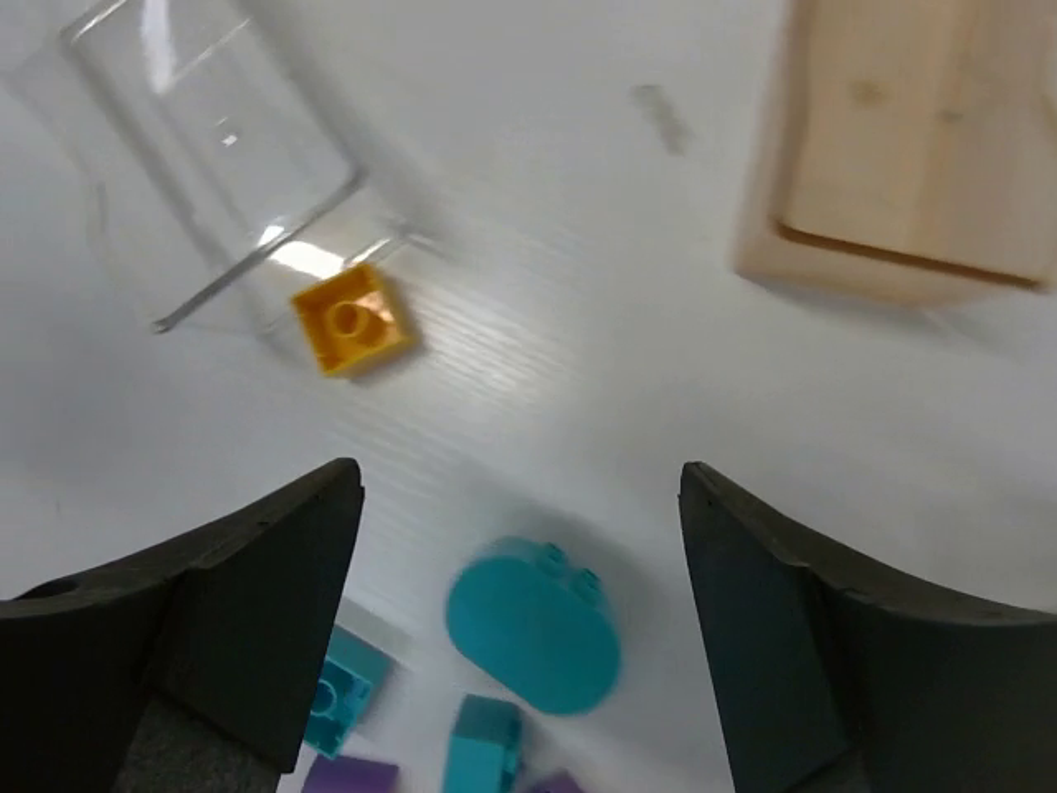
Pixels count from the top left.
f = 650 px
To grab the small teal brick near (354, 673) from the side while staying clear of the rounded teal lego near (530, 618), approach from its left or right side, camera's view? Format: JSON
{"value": "left"}

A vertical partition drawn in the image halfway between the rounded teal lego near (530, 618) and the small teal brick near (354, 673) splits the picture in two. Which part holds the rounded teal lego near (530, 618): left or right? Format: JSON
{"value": "right"}

